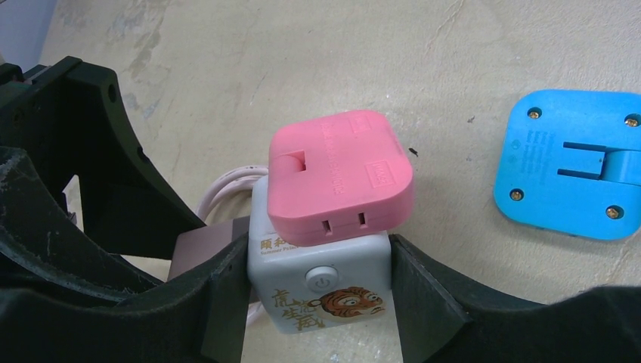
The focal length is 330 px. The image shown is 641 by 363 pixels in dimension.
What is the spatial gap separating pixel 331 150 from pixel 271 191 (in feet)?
0.097

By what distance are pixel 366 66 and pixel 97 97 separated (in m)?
0.156

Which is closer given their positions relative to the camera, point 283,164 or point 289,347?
point 283,164

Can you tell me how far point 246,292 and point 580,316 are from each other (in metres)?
0.113

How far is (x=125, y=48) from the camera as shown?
38.0 centimetres

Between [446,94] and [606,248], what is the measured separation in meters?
0.109

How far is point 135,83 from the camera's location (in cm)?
35.5

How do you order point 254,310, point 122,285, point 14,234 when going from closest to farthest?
point 14,234, point 122,285, point 254,310

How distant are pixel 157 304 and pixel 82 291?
47mm

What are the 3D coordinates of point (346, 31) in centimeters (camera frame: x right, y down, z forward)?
(1.4, -11.1, 23.5)

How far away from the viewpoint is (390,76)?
0.692 ft

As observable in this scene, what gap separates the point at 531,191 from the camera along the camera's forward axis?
149mm

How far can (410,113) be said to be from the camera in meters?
0.200

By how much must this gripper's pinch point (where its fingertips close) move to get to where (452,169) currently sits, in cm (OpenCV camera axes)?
(7.2, -3.6, 3.4)

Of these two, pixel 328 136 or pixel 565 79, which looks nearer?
pixel 328 136

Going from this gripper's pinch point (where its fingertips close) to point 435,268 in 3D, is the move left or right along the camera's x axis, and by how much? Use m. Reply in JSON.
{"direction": "right", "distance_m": 0.038}

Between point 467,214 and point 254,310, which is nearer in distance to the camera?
point 467,214

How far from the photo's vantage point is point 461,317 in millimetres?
77

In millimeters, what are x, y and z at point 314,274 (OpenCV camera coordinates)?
(-4, 33, 121)

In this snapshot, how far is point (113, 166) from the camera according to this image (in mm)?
149

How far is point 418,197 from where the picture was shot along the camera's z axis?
0.188 meters

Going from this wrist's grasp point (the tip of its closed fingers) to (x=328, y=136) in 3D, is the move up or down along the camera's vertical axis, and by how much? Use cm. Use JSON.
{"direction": "up", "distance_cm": 4.7}

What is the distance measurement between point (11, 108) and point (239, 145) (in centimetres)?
16.1

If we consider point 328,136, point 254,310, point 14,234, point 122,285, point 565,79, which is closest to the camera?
point 14,234

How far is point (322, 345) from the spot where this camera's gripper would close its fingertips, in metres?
0.087

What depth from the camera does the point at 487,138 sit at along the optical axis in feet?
0.580

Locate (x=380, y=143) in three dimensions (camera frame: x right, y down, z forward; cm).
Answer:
(2.2, -1.7, 13.1)
